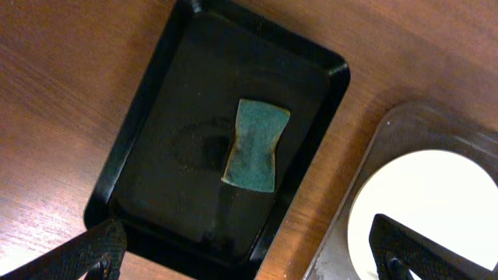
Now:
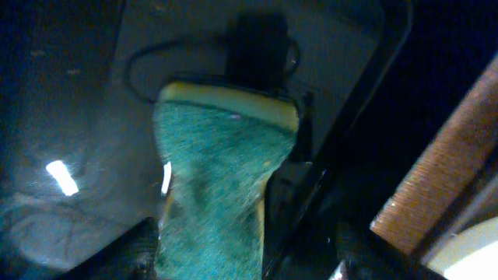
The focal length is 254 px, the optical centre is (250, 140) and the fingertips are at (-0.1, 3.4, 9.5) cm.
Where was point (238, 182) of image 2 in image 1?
[267, 137]
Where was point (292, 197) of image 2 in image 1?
[289, 160]
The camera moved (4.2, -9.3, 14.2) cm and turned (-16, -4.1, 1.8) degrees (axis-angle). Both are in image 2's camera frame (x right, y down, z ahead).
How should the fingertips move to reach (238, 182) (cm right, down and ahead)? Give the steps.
Match in image 1: (267, 137)
Lens distortion: small
Without the rotation = (267, 137) rotated by (16, 4.1, -1.8) degrees = (285, 63)
Disparity in y = 63 - 182 = -119 px
Pixels from centre = 63 - 140 = -77 px
Depth = (focal length * move down - pixels from centre * move ahead) / disparity = (254 * (-9.3) - (-77) * 14.2) / (-119) = (-2362.2 - (-1093.4)) / (-119) = -1268.8 / (-119) = 10.7 cm
Right of the camera = (x - centre x) * depth / focal length = (238 - 250) * 10.7 / 254 = -0.5 cm
Down from the camera = (y - centre y) * depth / focal length = (182 - 140) * 10.7 / 254 = 1.8 cm
Offset = (right, down, depth) - fingertips = (-0.5, 1.8, 10.7) - (-0.1, 3.4, 9.5) = (-0.4, -1.6, 1.2) cm
Between the fingers? no
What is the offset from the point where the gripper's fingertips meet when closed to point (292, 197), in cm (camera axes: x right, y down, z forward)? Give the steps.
Match in image 1: (289, 160)
Lens distortion: small
Without the rotation = (289, 160) rotated by (16, 4.1, -1.8) degrees = (308, 87)
Disparity in y = 87 - 197 = -110 px
Pixels from centre = 87 - 140 = -53 px
Depth = (focal length * move down - pixels from centre * move ahead) / disparity = (254 * (-9.3) - (-53) * 14.2) / (-110) = (-2362.2 - (-752.6)) / (-110) = -1609.6 / (-110) = 14.6 cm
Right of the camera = (x - centre x) * depth / focal length = (292 - 250) * 14.6 / 254 = 2.4 cm
Down from the camera = (y - centre y) * depth / focal length = (197 - 140) * 14.6 / 254 = 3.3 cm
Offset = (right, down, depth) - fingertips = (2.4, 3.3, 14.6) - (-0.1, 3.4, 9.5) = (2.5, -0.1, 5.1) cm
Between the fingers? no
